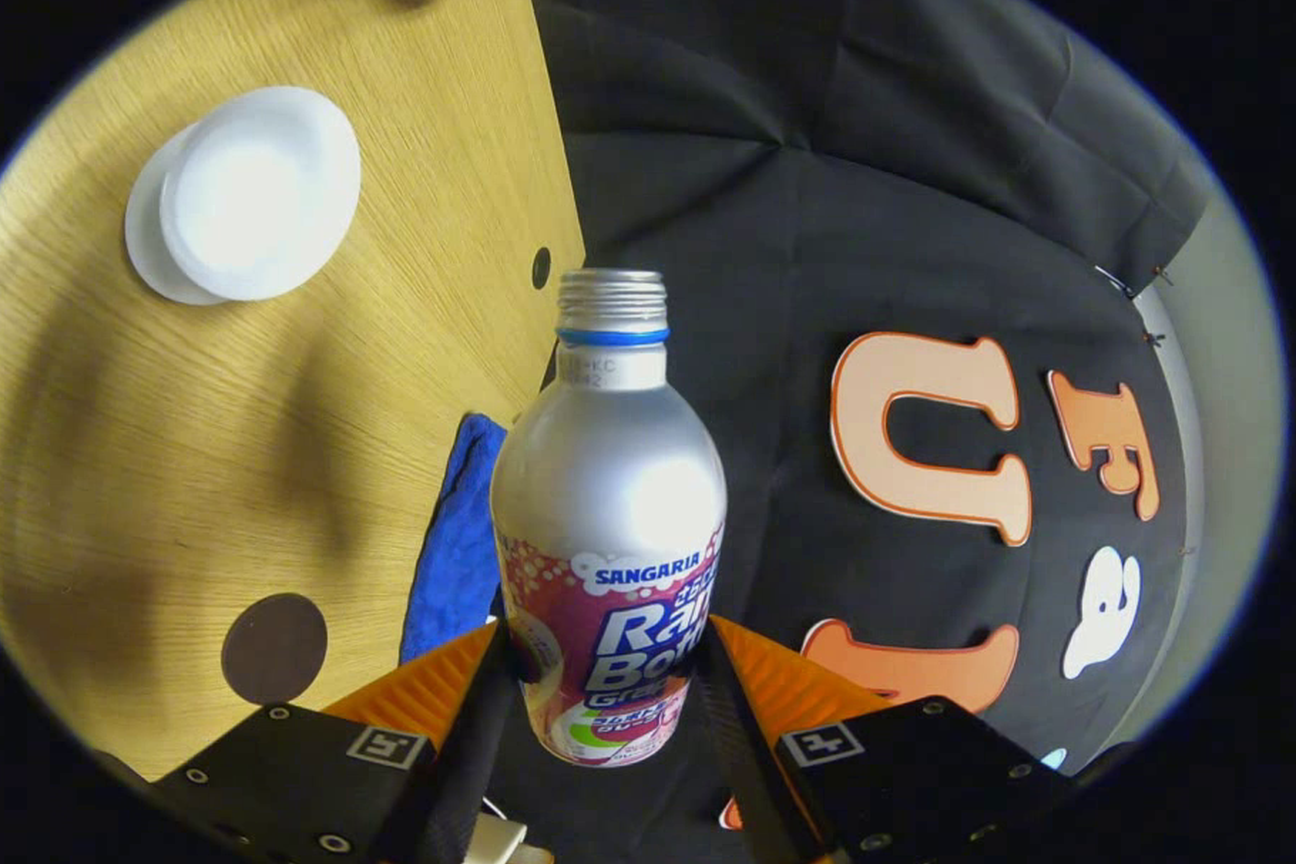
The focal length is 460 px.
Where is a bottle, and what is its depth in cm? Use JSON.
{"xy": [605, 487], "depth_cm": 8.5}
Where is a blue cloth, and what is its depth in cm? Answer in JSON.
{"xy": [460, 577], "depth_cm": 35.5}
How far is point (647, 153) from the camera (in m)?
0.537
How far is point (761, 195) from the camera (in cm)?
52.4
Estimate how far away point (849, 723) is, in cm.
6.0
